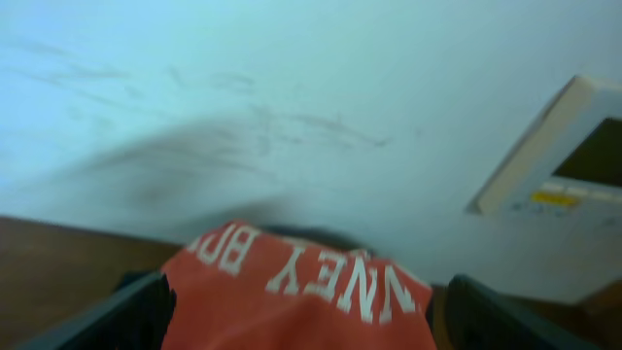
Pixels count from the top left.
Am I to the right of the white box near (554, 166), meaning I should slide left?
no

How much further along its pointing direction must the tool tip go to reach the level of the white box near (554, 166)?
Only counting the approach direction, the white box near (554, 166) is forward of the fingertip plane by 0.138m.

